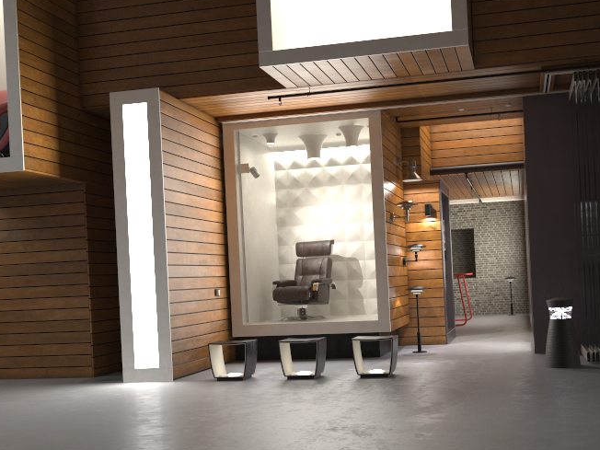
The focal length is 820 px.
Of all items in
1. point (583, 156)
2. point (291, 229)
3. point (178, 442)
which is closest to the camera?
point (178, 442)

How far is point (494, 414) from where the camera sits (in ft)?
18.1

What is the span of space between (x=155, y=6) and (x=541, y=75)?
14.1 feet

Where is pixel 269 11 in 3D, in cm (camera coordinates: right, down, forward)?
(-29, -204, 800)

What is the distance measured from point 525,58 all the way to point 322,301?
420 cm

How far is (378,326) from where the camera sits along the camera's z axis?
9753 millimetres

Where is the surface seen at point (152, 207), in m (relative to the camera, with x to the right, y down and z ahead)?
(-1.55, -0.18, 8.71)

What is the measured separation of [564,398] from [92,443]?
343cm

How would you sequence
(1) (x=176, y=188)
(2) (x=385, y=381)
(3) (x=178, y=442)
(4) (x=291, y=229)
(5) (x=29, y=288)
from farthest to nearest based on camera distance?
(4) (x=291, y=229)
(5) (x=29, y=288)
(1) (x=176, y=188)
(2) (x=385, y=381)
(3) (x=178, y=442)

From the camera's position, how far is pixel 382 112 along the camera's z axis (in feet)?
33.1

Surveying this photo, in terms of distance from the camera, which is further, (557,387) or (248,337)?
(248,337)

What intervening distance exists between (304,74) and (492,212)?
37.5ft

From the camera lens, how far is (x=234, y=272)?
10.3 m

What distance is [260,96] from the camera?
30.3ft

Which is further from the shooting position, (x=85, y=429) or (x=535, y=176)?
(x=535, y=176)

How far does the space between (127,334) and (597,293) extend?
498 cm

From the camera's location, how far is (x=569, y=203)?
9378mm

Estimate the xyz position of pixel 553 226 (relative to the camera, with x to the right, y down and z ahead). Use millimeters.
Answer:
(2966, 19, 9411)

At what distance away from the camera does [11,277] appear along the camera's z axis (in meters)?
9.67

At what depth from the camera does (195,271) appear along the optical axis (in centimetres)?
935

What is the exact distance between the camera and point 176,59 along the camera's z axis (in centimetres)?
926

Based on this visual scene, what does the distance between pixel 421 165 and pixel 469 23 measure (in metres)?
3.69

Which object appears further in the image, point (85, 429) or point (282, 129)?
point (282, 129)
